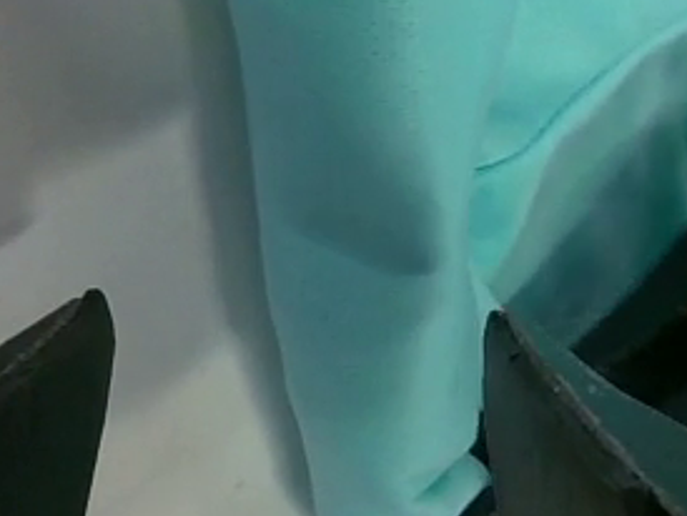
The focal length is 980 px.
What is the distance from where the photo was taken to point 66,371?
0.412ft

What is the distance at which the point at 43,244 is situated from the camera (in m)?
0.169

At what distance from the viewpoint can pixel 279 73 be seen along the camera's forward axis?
6.18 inches

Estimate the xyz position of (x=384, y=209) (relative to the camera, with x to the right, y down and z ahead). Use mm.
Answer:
(7, -8, 168)

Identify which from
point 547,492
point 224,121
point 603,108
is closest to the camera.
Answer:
point 547,492

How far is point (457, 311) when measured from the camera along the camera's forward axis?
18.7 cm

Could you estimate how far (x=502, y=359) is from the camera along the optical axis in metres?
0.139

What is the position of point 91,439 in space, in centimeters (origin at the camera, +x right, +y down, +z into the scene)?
(-3.6, 2.6, 14.0)

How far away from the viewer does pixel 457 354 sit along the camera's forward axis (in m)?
0.195

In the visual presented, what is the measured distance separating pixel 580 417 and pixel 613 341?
0.486 ft

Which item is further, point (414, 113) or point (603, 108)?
point (603, 108)

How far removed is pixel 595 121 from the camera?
0.251m

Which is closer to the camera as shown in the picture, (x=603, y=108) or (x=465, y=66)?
(x=465, y=66)

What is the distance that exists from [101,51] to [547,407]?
3.78 inches

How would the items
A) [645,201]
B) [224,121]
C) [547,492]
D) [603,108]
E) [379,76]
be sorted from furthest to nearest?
[645,201] → [603,108] → [224,121] → [379,76] → [547,492]

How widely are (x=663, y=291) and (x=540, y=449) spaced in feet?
0.455

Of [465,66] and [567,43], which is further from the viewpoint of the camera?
[567,43]

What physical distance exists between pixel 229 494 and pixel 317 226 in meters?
0.087

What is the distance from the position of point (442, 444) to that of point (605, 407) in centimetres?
10.9

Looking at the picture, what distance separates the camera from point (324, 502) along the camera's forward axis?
229 mm

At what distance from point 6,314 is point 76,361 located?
0.045 meters

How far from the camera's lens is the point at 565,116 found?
226 millimetres

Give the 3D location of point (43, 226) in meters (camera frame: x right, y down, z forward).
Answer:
(-0.051, -0.005, 0.168)
